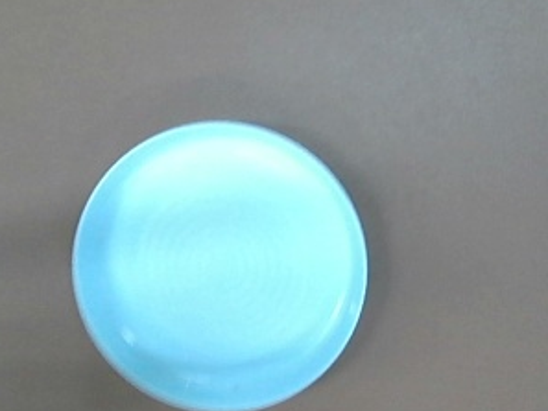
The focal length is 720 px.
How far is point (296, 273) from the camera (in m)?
0.458
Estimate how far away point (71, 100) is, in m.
0.440
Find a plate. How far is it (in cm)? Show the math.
Position in the image: (222, 253)
Edge pixels: (72, 267), (366, 267)
Size in pixels = 366 - 72 = 294 px
Actual size ≈ 18.5 cm
Depth = focal length · actual size / size in pixels = 720 · 18.5 / 294 = 45.3 cm
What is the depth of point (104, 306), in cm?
46.2
